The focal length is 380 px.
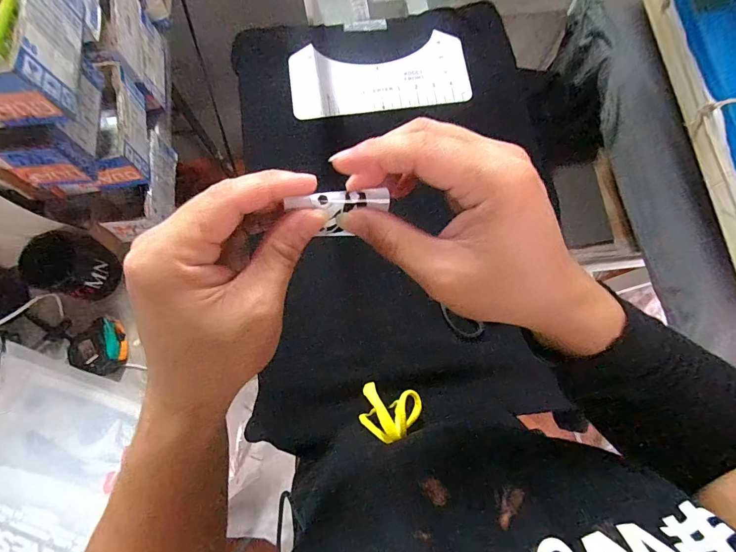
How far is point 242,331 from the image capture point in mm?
174

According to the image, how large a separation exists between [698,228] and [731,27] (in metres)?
0.225

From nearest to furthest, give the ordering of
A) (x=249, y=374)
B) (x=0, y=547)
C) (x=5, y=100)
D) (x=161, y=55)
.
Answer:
(x=249, y=374)
(x=5, y=100)
(x=0, y=547)
(x=161, y=55)

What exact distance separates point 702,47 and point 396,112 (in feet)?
1.158

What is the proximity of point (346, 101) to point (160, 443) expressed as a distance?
19.21 inches

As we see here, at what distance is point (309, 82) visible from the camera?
54.0 cm

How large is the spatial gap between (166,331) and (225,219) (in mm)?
56

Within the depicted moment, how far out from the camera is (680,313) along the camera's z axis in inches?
19.87

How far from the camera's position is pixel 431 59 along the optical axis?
554mm

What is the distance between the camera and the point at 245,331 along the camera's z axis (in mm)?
174

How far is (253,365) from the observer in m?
0.186

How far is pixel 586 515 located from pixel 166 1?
94.8 centimetres

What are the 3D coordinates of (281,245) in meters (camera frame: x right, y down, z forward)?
(-0.042, -0.015, 0.183)

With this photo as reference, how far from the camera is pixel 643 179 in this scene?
52.9cm

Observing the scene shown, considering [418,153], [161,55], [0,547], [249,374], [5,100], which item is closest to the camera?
[418,153]

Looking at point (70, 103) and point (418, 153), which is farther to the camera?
point (70, 103)

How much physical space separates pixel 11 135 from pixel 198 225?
0.412m

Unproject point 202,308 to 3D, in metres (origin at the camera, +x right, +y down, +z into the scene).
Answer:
(-0.073, 0.015, 0.167)

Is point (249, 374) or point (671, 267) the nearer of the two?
point (249, 374)

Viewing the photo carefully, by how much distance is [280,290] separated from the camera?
18.4cm

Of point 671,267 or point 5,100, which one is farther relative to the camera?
point 671,267

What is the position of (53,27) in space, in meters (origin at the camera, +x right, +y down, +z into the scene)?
(-0.316, -0.250, 0.379)

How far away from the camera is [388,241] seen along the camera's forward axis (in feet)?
0.607
